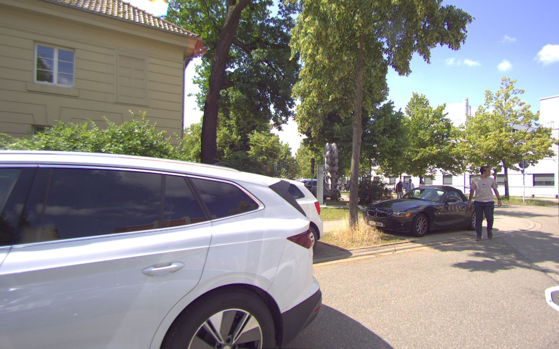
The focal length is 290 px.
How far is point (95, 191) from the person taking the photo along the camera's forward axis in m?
1.69

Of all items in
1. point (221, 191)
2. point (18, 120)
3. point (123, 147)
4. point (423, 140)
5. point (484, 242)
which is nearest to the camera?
point (221, 191)

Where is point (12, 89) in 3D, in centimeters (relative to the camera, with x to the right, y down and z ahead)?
(-1006, -314, 1072)

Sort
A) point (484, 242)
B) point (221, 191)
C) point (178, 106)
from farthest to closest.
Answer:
point (178, 106)
point (484, 242)
point (221, 191)

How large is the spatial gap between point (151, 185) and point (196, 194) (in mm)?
294

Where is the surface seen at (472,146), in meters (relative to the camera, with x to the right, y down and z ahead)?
(15.91, -2.42, 23.92)

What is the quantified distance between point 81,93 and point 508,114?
88.4 feet

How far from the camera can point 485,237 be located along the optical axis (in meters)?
7.34

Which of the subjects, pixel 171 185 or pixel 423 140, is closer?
pixel 171 185

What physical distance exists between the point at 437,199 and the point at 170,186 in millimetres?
8152

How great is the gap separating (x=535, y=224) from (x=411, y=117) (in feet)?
59.0

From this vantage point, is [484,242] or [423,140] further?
[423,140]

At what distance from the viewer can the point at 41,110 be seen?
11.1m

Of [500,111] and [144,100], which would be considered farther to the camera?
[500,111]

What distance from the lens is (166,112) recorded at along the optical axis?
13324mm

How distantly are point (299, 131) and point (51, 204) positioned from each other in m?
5.85

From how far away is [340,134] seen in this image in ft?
62.4

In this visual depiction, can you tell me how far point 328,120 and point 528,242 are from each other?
41.5 feet

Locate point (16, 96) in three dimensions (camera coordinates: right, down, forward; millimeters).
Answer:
(-9993, -2917, 10790)

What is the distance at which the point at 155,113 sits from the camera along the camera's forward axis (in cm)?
1311

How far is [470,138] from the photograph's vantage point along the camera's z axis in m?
21.6

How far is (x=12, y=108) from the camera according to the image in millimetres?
10708

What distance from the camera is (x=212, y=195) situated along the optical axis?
2.13m
